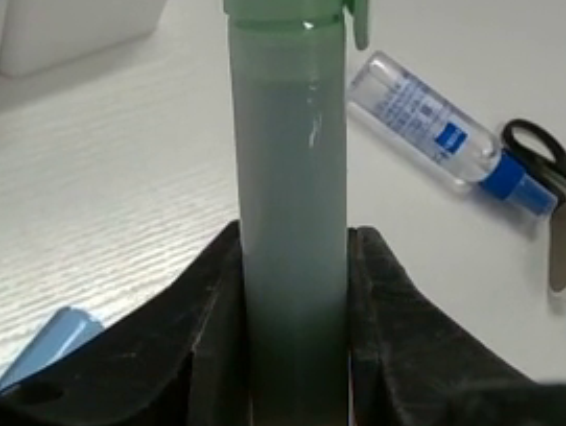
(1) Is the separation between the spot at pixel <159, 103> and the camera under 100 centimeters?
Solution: yes
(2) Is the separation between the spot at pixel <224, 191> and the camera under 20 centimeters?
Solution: no
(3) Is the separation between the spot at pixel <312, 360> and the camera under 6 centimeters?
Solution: no
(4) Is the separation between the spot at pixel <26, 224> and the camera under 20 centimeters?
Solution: no
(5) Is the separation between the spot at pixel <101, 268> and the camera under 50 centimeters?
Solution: yes
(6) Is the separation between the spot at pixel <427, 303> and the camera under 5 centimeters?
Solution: no
